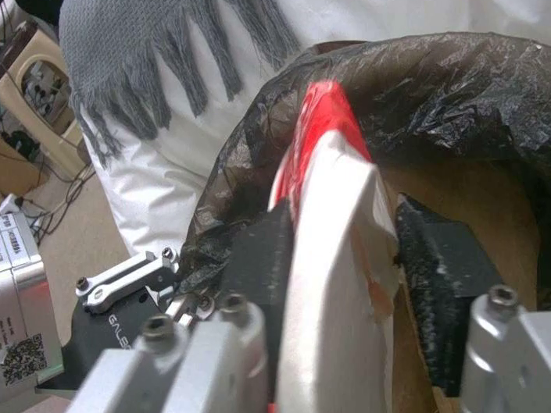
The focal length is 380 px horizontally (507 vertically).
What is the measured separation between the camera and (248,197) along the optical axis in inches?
9.18

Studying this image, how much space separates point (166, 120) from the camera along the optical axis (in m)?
0.504

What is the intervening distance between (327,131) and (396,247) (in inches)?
1.47

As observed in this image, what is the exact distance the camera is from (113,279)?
263 mm

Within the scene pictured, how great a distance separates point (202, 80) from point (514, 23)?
0.331 metres

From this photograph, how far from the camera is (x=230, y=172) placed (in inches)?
9.00

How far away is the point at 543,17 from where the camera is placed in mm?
279

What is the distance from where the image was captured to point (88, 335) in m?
0.241

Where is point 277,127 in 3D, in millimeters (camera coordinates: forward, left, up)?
(201, -2, 31)

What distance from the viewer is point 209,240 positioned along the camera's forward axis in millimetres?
241

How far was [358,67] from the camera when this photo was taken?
7.54 inches

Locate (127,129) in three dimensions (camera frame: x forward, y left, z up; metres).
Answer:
(0.525, 0.193, 0.076)

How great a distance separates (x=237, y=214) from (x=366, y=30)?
0.625 ft
